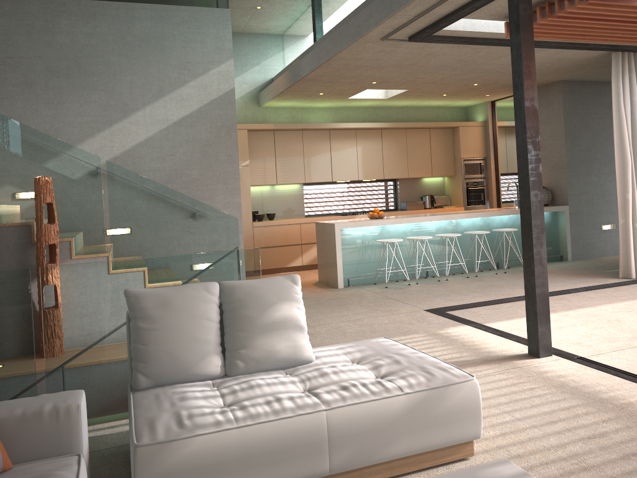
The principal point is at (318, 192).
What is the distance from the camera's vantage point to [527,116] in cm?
411

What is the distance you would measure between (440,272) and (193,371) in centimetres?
607

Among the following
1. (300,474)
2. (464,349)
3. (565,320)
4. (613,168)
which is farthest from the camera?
(613,168)

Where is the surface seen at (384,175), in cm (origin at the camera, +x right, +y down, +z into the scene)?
(125, -33, 1039)

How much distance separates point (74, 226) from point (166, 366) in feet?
9.87

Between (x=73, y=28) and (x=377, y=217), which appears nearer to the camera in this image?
(x=73, y=28)

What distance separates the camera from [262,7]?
340 inches

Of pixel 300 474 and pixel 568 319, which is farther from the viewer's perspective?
pixel 568 319

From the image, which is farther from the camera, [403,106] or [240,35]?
[403,106]

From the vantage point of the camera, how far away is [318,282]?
824cm

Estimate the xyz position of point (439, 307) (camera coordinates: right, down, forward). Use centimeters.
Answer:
(133, 126, 605)

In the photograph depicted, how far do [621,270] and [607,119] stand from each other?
10.7 ft

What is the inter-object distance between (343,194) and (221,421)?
8509mm

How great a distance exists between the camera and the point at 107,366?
11.0 ft

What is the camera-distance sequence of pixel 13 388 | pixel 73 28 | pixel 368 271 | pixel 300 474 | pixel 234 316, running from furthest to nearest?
pixel 368 271
pixel 73 28
pixel 13 388
pixel 234 316
pixel 300 474

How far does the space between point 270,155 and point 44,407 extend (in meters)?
7.73

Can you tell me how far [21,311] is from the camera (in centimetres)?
320

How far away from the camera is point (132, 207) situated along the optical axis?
543cm

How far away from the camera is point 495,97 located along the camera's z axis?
10367 millimetres

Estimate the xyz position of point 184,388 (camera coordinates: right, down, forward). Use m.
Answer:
(-0.66, 0.97, 2.72)

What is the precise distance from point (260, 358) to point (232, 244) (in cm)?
295

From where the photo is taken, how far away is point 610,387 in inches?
136

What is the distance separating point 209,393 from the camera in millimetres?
2624
